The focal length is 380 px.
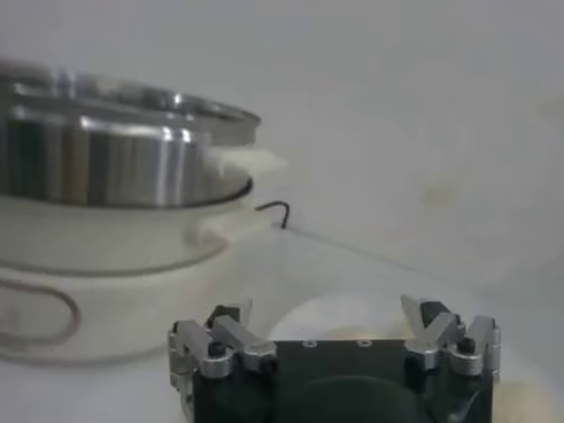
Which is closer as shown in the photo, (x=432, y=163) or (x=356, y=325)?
(x=356, y=325)

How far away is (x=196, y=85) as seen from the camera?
0.748m

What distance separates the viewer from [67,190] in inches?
10.35

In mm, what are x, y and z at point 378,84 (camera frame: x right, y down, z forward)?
(162, -212, 627)

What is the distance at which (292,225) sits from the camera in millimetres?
727

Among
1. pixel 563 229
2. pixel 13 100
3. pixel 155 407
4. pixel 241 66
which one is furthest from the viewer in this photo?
pixel 241 66

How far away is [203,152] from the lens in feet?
1.006

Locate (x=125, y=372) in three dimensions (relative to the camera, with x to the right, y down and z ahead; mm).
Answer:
(-131, 136, 326)

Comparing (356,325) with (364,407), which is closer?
(364,407)

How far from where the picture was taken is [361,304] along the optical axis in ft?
1.530

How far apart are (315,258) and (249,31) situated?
420 mm

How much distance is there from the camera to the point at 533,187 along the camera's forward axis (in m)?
0.564

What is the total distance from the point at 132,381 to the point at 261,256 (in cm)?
29.3

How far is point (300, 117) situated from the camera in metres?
0.687

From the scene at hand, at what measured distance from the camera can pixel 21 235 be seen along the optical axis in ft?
0.888

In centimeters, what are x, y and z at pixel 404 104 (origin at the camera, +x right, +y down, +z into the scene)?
(20.4, -17.8, 61.6)

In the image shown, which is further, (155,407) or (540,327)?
(540,327)

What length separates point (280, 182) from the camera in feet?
2.367

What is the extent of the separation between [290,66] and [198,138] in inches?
16.99

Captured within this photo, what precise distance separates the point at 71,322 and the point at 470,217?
57.1 cm

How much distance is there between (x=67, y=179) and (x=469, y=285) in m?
0.614

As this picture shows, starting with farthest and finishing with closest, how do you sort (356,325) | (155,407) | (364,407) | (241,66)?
(241,66) > (356,325) > (155,407) > (364,407)

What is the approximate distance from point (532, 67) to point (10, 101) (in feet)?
2.066
